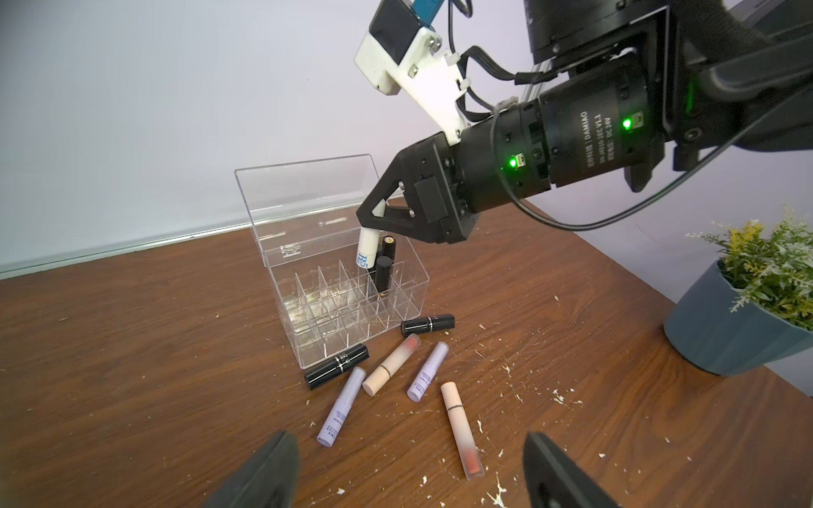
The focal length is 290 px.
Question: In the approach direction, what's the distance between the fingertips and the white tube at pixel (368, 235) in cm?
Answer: The along-axis distance from the fingertips to the white tube at pixel (368, 235) works out to 20.3 cm.

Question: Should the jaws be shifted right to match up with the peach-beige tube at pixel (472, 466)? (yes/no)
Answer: yes

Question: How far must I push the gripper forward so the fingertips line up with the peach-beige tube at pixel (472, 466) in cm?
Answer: The peach-beige tube at pixel (472, 466) lies ahead of the gripper tips, along the gripper axis, by 11.2 cm.

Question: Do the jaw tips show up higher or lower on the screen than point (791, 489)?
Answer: In the picture, the jaw tips appear higher than point (791, 489).

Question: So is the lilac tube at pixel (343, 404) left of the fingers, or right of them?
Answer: Relative to my fingers, the lilac tube at pixel (343, 404) is on my left.

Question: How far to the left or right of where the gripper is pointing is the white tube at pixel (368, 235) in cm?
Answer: With respect to the gripper tips, the lateral displacement of the white tube at pixel (368, 235) is 3.7 cm left.

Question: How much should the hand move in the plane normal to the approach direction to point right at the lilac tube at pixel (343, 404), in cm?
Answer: Aligning the claw with the lilac tube at pixel (343, 404) in the gripper frame takes 6.8 cm left and 16.3 cm down.

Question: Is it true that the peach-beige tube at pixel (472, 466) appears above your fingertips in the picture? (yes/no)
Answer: No.

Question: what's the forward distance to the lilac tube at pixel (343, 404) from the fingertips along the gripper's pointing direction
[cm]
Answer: Only counting the approach direction, the lilac tube at pixel (343, 404) is forward of the fingertip plane by 15.1 cm.

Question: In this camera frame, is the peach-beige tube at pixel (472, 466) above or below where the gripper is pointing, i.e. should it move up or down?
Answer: Pointing the TCP at the peach-beige tube at pixel (472, 466) means moving it in the image down.

